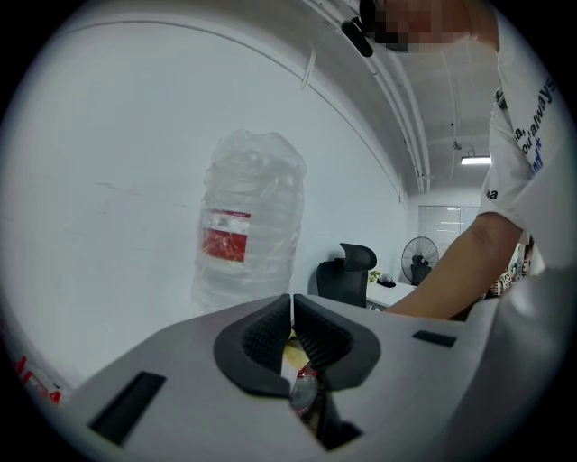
> Which is farther from the spot the photo was taken from, the wrapped bottle at (249,226) or the spot at pixel (330,275)?
1) the wrapped bottle at (249,226) 2) the spot at pixel (330,275)
2
> closer one? the spot at pixel (264,132) / the spot at pixel (262,188)
1) the spot at pixel (262,188) 2) the spot at pixel (264,132)
1
> Is the spot at pixel (351,159) at a shallower depth than the spot at pixel (275,244)?
1) Yes 2) No
2
> Which object has the greater depth, the spot at pixel (318,156) or the spot at pixel (340,139)?
1) the spot at pixel (318,156) 2) the spot at pixel (340,139)
2
